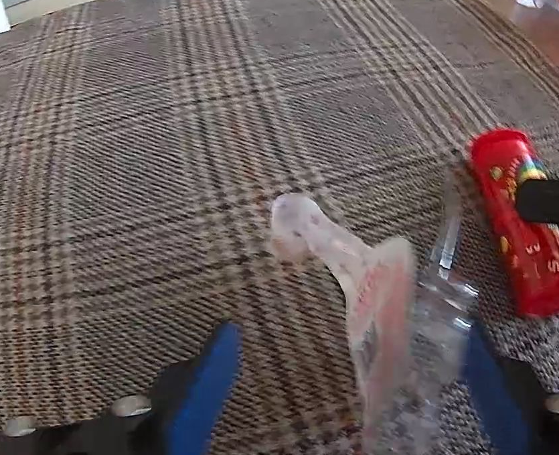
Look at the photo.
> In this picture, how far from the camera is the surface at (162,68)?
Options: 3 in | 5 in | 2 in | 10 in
10 in
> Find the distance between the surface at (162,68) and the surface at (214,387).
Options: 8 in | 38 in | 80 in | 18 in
8 in
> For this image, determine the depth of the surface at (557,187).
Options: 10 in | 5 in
5 in
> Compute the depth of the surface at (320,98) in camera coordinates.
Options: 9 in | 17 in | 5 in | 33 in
9 in
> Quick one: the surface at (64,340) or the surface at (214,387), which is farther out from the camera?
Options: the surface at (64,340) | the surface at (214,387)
the surface at (64,340)
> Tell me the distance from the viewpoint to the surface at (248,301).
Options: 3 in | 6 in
6 in
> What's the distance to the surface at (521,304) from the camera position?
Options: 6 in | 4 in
6 in
